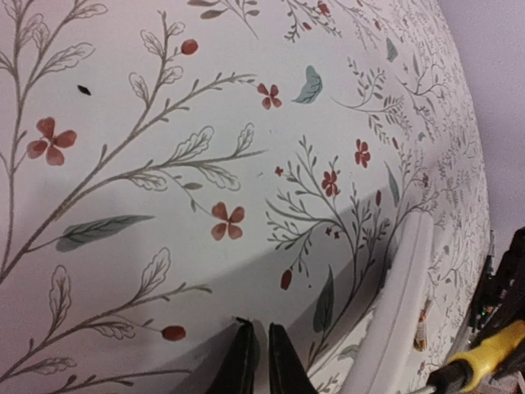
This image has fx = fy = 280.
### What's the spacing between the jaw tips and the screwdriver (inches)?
3.5 inches

